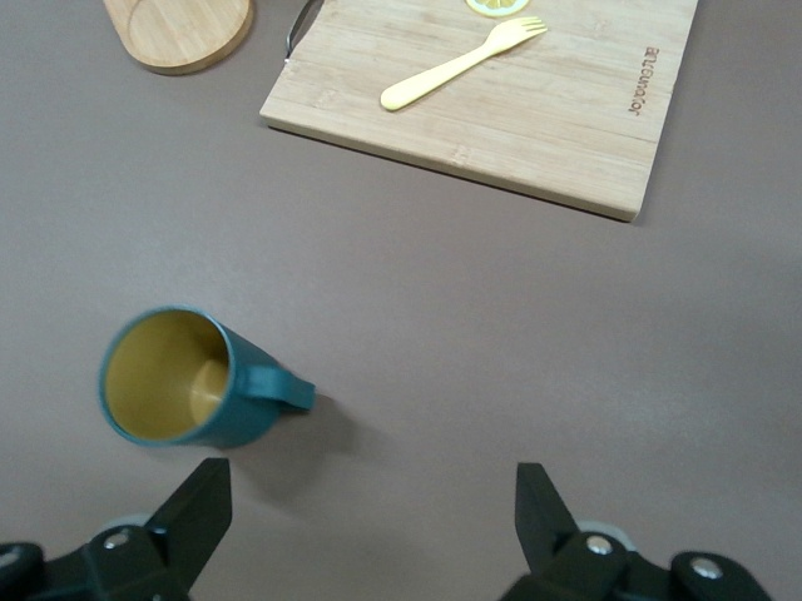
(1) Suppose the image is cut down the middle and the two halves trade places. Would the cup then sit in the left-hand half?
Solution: no
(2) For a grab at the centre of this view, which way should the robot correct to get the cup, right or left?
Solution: left
